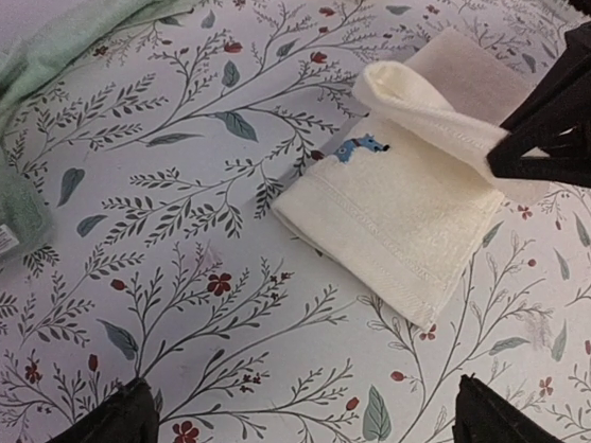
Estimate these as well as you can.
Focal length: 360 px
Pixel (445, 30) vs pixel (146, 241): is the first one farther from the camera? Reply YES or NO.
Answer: YES
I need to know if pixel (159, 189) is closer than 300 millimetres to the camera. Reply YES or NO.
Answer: YES
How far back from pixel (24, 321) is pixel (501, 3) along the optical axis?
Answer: 183 millimetres
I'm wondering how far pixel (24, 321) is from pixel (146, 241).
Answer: 103 millimetres
